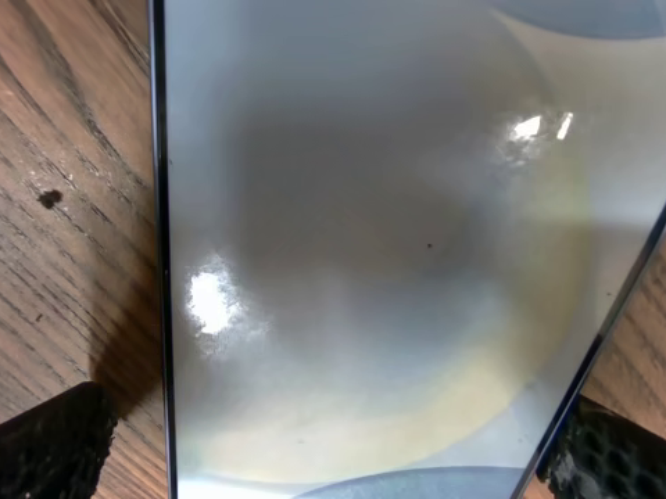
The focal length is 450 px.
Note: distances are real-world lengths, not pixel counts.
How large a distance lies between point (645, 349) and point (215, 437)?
0.092 m

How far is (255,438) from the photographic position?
0.100 metres

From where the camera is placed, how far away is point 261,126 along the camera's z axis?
0.070m

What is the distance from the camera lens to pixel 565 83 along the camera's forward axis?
0.218 feet

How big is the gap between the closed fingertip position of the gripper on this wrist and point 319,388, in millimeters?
6

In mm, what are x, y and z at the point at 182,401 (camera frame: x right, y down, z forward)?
(-33, 33, 97)

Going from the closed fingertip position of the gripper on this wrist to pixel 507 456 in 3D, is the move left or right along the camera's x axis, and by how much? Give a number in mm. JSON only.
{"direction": "right", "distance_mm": 41}

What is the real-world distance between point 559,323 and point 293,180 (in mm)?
57

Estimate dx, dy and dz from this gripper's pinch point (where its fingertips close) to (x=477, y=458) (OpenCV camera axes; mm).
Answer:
(34, 13, 6)

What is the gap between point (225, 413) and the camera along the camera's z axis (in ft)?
0.320

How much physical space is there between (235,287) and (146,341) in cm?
2.3

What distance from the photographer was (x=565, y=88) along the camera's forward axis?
2.62 inches

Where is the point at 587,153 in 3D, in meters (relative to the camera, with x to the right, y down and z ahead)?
(0.040, -0.015, 0.071)

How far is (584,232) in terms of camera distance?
0.253ft

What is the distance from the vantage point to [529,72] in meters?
0.066

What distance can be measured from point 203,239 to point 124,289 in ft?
0.064

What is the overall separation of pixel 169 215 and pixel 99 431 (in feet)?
0.165

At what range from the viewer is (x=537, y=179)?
73mm

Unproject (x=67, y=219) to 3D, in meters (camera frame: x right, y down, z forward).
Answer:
(-0.046, -0.005, 0.078)

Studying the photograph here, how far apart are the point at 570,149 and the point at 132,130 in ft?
0.227

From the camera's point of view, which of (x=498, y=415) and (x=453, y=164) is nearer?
(x=453, y=164)

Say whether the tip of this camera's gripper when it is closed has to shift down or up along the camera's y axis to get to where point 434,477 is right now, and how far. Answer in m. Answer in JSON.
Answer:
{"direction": "down", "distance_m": 0.020}

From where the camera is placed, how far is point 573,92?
0.067 metres

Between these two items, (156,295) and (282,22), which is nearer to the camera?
(282,22)
